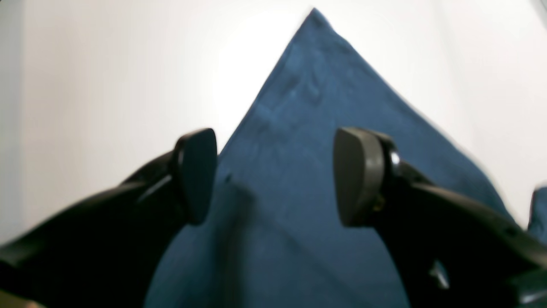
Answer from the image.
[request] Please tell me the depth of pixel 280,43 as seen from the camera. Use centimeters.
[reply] 23.9
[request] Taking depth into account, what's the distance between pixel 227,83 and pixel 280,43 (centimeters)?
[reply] 7.2
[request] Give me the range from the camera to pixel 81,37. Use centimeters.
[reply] 19.3
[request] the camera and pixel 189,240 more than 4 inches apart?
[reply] yes
